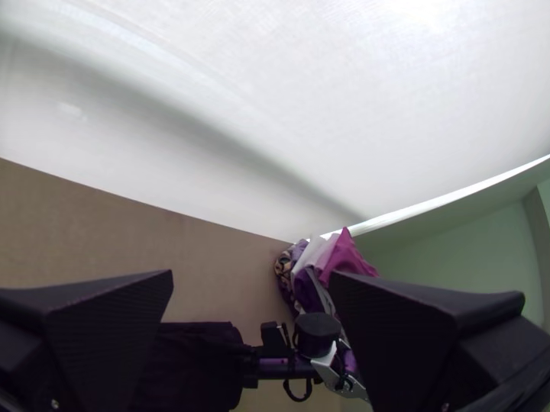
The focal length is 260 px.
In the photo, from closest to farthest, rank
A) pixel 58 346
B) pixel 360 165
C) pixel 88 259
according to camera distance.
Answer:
pixel 58 346 → pixel 88 259 → pixel 360 165

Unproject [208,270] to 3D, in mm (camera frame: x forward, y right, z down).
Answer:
(503, -132, 129)

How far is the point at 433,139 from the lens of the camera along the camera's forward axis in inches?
20.93

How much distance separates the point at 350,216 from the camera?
100.0 cm

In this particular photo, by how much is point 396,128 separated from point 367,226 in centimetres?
71.5

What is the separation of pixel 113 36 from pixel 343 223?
100.6 centimetres

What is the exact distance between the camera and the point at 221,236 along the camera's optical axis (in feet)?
1.870

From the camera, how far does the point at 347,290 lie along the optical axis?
0.308 ft

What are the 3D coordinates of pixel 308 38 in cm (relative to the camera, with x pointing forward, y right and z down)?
(28.4, 4.7, -21.2)

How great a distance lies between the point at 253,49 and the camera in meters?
0.292

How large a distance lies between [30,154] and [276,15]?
1.640 feet

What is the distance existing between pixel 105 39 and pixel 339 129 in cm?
41.7

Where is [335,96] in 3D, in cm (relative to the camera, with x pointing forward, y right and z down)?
(39.4, 10.1, -17.6)

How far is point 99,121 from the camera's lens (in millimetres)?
343

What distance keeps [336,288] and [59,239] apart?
37.6 centimetres

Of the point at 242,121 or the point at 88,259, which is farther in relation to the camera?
the point at 242,121

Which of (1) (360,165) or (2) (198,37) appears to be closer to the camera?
(2) (198,37)

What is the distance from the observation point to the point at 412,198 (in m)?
0.918

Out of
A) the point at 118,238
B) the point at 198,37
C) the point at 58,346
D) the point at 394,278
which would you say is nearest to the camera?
the point at 58,346

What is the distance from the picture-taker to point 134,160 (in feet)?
1.503

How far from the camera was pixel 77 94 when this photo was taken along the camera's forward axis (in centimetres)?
27.9

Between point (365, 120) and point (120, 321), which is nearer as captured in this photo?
point (120, 321)

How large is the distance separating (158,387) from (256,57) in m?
0.498
